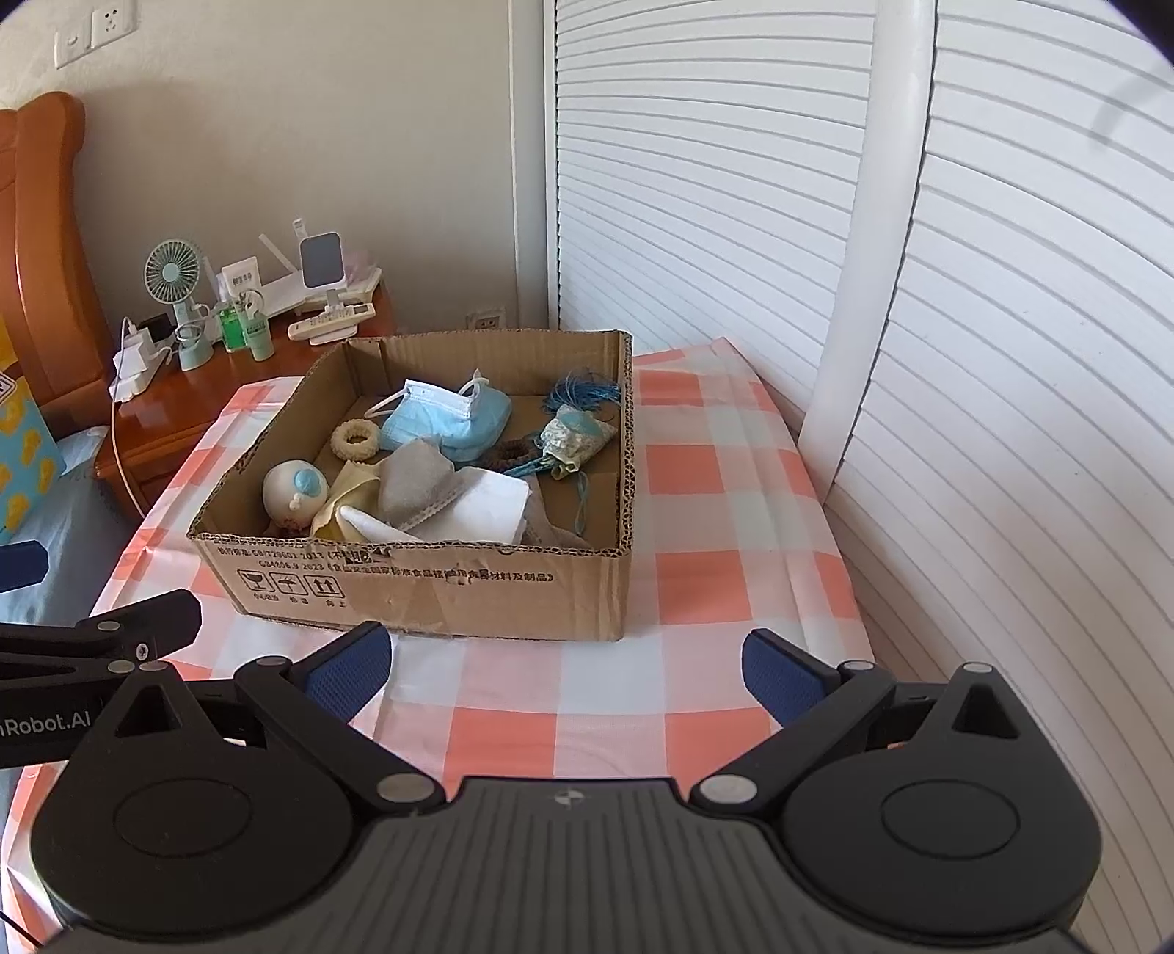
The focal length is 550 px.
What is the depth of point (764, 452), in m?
0.423
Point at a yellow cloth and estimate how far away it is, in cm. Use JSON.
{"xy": [340, 505], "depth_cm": 31.6}
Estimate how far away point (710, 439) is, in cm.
43.5
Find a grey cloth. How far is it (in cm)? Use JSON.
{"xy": [414, 478], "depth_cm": 33.5}
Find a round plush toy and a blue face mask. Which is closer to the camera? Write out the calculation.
Round plush toy: pixel (295, 489), depth: about 31.5 cm
Blue face mask: pixel (447, 418), depth: about 37.8 cm
Comparison: 31.5 < 37.8
Answer: round plush toy
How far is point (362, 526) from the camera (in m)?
0.300
